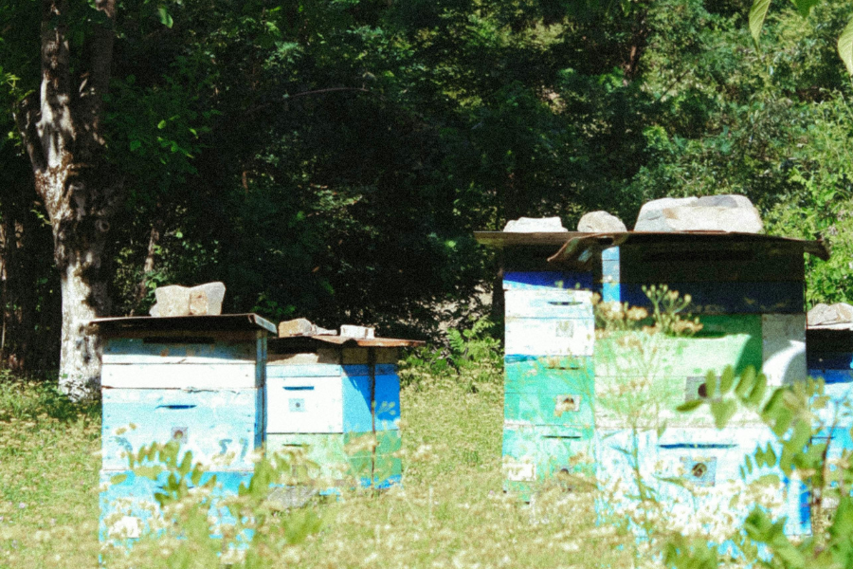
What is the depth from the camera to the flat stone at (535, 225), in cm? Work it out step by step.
Edges: (502, 230), (567, 229)
Real span across the view ≈ 36.9 cm
Span in pixels = √((567 − 502)² + (230 − 229)²) = 65 px
Focal length ≈ 1700 px
Depth = focal length × real span / span in pixels = 1700 × 36.9 / 65 = 965.1 cm
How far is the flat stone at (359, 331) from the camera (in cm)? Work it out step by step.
Edges: (339, 330), (374, 334)
Real span across the view ≈ 24.6 cm
Span in pixels = √((374 − 339)² + (334 − 330)²) = 35 px
Depth = focal length × real span / span in pixels = 1700 × 24.6 / 35 = 1194.9 cm
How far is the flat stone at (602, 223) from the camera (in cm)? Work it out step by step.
Edges: (577, 225), (625, 226)
Real span across the view ≈ 26.5 cm
Span in pixels = √((625 − 577)² + (226 − 225)²) = 48 px
Depth = focal length × real span / span in pixels = 1700 × 26.5 / 48 = 938.5 cm
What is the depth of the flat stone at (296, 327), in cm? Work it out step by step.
Edges: (277, 328), (314, 326)
Real span across the view ≈ 25.7 cm
Span in pixels = √((314 − 277)² + (328 − 326)²) = 37 px
Depth = focal length × real span / span in pixels = 1700 × 25.7 / 37 = 1180.8 cm
